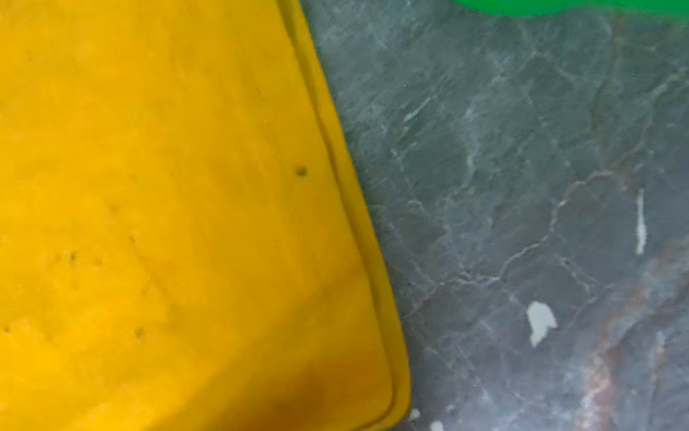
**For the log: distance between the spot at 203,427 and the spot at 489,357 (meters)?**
Roughly 0.08 m in a straight line.

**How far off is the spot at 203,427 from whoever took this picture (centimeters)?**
About 13 cm from the camera.

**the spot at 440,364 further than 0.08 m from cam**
Yes.

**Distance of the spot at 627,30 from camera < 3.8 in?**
No.

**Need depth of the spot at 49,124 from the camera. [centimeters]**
Roughly 13 cm from the viewpoint.

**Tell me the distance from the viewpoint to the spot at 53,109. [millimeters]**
I'd say 134 mm.

